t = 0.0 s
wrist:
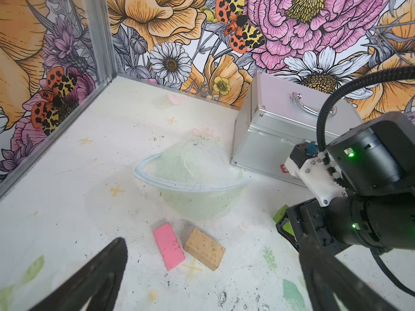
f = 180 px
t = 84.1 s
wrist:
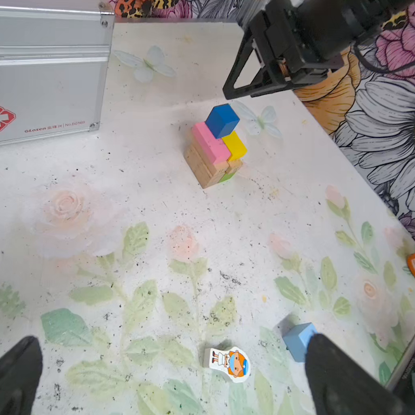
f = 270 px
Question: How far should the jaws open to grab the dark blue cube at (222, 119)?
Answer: My estimate is 1.6 in.

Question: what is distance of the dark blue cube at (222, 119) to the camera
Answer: Maybe 14.4 in.

